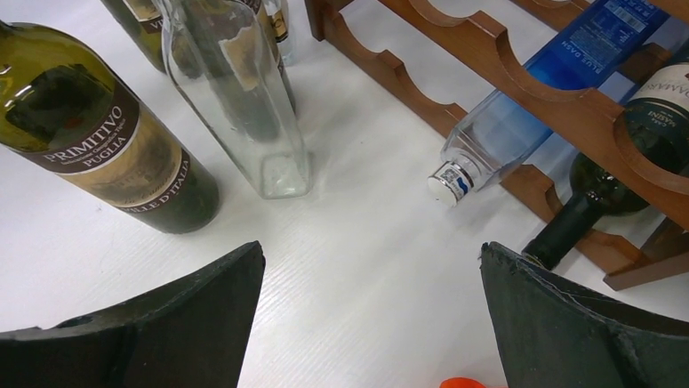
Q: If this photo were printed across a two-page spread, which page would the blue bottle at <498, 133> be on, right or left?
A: Right.
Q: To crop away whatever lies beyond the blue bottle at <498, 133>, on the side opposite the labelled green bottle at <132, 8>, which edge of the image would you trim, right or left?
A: Right.
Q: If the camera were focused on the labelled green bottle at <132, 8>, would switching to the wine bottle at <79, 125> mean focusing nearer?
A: Yes.
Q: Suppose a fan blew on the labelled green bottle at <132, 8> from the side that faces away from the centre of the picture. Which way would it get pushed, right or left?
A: Right.
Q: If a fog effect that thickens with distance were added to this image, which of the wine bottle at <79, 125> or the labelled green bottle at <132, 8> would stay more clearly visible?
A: The wine bottle.
